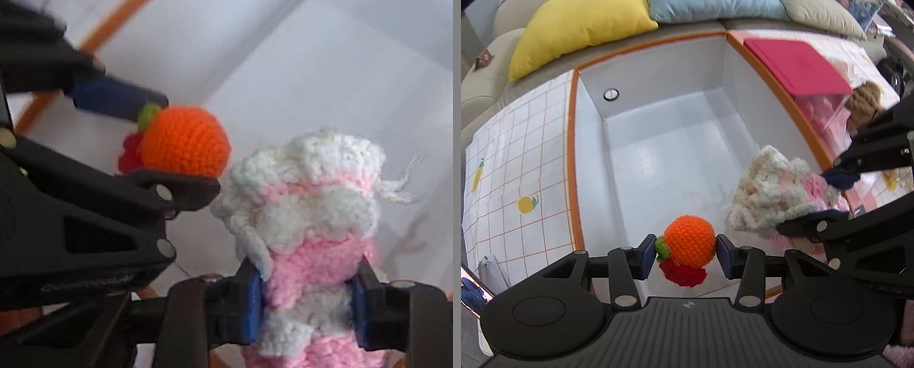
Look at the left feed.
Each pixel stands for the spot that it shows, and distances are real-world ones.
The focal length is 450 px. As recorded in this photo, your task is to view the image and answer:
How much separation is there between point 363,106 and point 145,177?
184 millimetres

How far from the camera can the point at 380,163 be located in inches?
5.29

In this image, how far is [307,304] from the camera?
4.76 inches

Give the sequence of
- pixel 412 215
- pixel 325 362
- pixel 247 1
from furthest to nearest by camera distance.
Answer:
pixel 247 1
pixel 412 215
pixel 325 362

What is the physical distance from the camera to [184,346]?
0.074 meters

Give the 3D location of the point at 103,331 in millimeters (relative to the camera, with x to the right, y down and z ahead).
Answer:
(-24, 27, 79)

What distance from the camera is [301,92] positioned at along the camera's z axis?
30.8 cm

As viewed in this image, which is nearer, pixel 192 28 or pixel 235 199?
pixel 235 199

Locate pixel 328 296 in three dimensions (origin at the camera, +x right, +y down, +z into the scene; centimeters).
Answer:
(2.7, 3.2, 12.0)

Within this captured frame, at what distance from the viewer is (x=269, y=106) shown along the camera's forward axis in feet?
1.023

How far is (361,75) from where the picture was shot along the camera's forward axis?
300 millimetres

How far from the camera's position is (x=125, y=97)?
0.196 m

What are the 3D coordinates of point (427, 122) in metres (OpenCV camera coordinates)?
(0.132, -0.040, 0.275)

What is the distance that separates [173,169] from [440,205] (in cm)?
16.7

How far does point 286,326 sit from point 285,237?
0.025m

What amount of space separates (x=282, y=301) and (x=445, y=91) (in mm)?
228

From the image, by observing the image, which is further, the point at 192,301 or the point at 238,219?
the point at 238,219

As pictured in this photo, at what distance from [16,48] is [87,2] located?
0.292 metres

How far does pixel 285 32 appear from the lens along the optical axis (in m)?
0.328

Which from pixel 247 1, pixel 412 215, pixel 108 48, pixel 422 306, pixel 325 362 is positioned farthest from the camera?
pixel 247 1

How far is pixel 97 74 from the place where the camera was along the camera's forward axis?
0.184 meters

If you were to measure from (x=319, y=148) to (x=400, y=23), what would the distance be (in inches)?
9.08

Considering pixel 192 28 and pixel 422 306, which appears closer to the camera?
pixel 422 306
